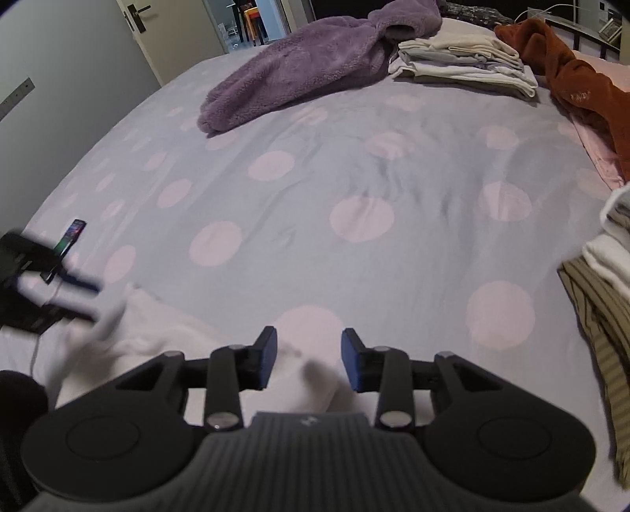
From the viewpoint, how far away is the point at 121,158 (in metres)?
0.655

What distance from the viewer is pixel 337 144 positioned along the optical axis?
0.409m

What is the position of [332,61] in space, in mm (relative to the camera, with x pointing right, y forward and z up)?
(48, 485, 406)

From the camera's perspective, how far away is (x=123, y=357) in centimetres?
28.7

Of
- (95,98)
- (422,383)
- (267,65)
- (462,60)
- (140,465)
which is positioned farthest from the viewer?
(95,98)

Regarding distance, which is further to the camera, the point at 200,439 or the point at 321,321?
the point at 321,321

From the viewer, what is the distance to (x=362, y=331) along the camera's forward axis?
24.8cm

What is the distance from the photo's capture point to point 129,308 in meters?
0.329

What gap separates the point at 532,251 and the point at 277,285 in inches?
10.67

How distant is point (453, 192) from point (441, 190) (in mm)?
15

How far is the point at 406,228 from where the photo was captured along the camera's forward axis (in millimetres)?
296

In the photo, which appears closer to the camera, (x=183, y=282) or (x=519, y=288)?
(x=519, y=288)

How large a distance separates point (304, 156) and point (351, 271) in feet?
0.700

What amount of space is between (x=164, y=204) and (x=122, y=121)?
2.878 feet

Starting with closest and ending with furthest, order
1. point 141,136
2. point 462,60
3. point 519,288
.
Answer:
point 519,288 < point 462,60 < point 141,136

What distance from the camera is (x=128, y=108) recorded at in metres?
1.496

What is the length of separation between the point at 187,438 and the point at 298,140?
1.501 feet

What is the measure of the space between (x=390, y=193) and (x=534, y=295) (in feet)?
0.646

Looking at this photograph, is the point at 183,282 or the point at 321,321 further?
the point at 183,282

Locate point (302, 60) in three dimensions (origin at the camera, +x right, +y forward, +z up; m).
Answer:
(-0.012, 0.494, 0.415)

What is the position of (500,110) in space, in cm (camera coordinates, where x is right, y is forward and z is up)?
(33.8, 38.1, 27.1)

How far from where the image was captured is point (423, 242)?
280 millimetres

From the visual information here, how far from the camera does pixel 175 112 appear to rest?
73.2 centimetres
